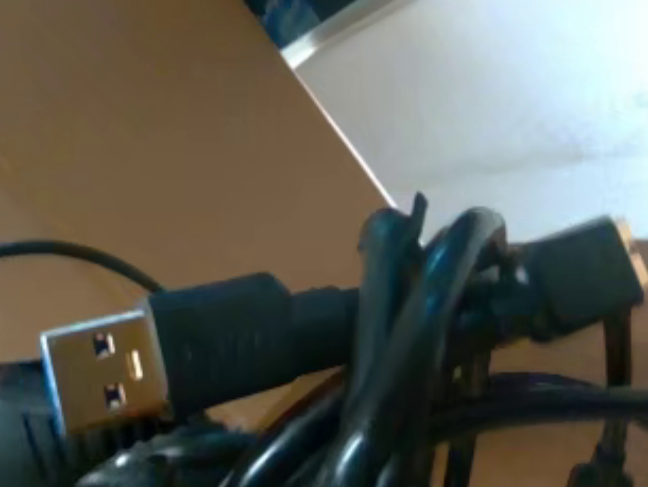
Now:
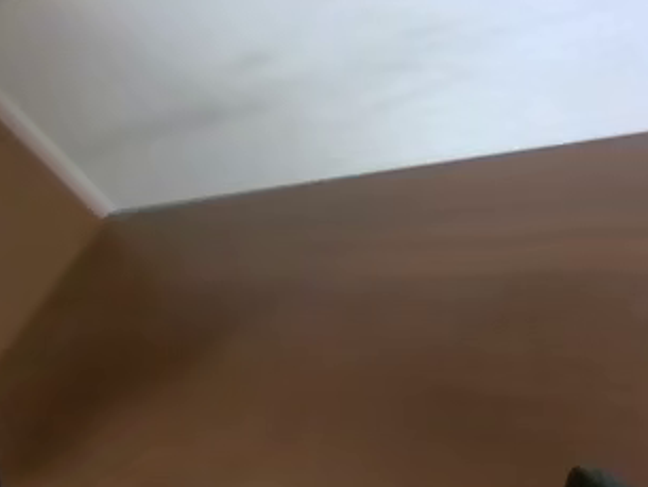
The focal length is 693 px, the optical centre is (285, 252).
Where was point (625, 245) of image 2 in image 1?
out of view
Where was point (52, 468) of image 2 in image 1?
out of view
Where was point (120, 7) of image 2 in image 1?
[491, 42]
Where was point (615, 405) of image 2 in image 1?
out of view
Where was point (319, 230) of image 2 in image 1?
out of view
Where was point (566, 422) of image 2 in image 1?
out of view
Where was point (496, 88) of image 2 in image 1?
out of view
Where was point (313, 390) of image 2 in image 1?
out of view
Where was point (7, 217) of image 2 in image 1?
[325, 242]
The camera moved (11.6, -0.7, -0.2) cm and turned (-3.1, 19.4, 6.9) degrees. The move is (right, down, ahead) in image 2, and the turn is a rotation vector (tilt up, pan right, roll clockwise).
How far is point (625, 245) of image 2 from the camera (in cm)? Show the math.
Match in image 1: out of view, so can't triangulate
Depth by eye ~ 49.7 cm
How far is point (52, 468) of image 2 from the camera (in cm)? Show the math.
Match in image 1: out of view, so can't triangulate
Depth by eye ~ 73.7 cm
